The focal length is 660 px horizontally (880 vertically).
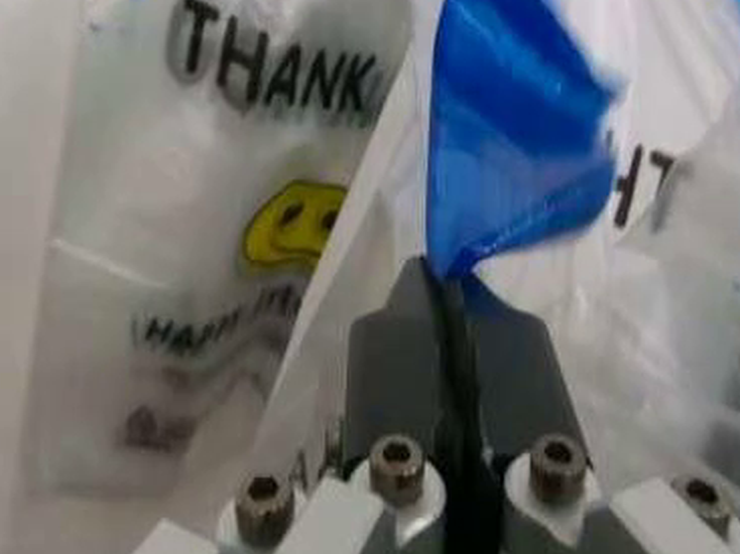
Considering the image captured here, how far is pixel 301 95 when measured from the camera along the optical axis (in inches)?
15.56

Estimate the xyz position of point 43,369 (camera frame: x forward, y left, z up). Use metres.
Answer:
(0.397, 0.194, -0.042)

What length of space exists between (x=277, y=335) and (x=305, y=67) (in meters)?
0.15

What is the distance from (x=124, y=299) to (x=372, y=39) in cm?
19.0

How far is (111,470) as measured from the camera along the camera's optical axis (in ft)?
1.46

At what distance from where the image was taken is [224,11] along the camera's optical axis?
1.190ft

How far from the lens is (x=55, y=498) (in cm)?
43.6

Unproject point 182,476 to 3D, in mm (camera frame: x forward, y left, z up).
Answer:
(471, 133, -106)

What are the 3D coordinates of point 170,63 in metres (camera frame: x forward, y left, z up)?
(0.363, 0.108, 0.087)

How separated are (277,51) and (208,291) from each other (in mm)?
120

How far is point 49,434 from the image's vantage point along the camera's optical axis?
41.6 centimetres

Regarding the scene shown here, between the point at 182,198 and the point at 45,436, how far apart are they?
0.483ft

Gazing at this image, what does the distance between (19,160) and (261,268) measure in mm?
151

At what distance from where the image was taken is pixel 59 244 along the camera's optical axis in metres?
0.38

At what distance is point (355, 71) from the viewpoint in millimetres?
411

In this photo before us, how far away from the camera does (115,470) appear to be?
44.5cm

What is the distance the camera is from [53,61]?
38.2cm

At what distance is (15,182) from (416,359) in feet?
1.21
